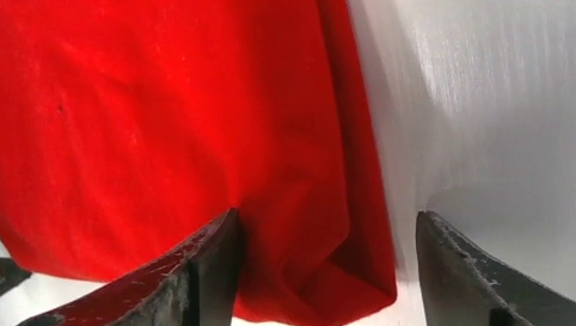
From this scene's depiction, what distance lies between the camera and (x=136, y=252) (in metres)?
0.22

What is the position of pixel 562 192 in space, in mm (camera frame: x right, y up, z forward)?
(67, -7, 120)

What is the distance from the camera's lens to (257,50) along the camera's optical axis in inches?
5.76

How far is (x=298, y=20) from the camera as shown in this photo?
0.14m

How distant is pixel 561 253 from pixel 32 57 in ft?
0.71

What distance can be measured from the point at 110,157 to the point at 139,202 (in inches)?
0.89

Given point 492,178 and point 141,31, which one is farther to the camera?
point 141,31

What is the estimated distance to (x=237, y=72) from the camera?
15.3cm

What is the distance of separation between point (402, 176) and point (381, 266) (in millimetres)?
27

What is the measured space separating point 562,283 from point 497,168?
0.03 meters

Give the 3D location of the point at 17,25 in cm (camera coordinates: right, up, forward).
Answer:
(-11.4, 5.8, 22.9)

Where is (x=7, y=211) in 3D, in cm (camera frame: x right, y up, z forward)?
(-14.8, -2.6, 29.1)

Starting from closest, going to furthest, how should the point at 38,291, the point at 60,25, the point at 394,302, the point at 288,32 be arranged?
the point at 288,32 → the point at 394,302 → the point at 60,25 → the point at 38,291

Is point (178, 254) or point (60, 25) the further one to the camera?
point (60, 25)

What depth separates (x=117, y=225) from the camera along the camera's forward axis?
0.23 meters

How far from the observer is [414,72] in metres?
0.14

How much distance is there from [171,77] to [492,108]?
0.350ft

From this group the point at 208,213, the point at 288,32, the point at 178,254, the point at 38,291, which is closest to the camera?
the point at 178,254

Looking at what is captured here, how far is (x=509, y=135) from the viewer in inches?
4.89

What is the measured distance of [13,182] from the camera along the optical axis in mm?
274

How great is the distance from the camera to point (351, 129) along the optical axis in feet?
0.47

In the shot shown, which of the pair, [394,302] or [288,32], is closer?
[288,32]
